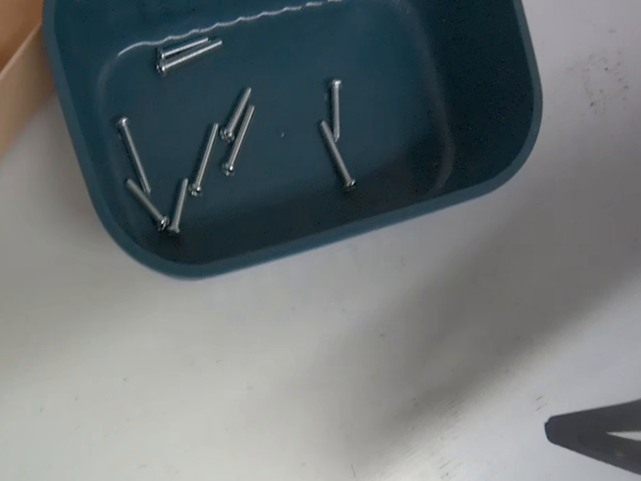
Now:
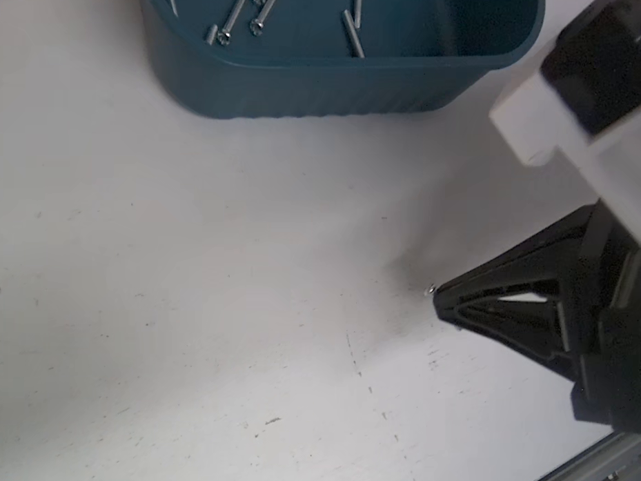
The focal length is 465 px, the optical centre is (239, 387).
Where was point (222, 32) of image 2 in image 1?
[191, 191]
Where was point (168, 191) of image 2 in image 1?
[157, 359]
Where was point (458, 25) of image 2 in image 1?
[450, 108]
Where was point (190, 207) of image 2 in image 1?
[181, 370]
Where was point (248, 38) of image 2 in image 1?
[222, 181]
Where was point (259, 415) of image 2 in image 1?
out of view
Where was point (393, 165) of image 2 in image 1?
[388, 276]
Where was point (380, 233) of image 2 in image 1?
[378, 353]
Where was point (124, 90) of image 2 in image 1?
[104, 268]
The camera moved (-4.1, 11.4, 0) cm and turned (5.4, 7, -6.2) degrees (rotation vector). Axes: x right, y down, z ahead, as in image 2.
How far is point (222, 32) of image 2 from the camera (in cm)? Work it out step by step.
Same point in image 1: (191, 191)
Lens distortion: small, but non-square pixels can throw off triangulation
Depth by eye: about 29.1 cm
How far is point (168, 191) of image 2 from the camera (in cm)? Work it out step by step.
Same point in image 1: (157, 359)
Lens distortion: small, but non-square pixels can throw off triangulation
Depth by eye: about 28.0 cm
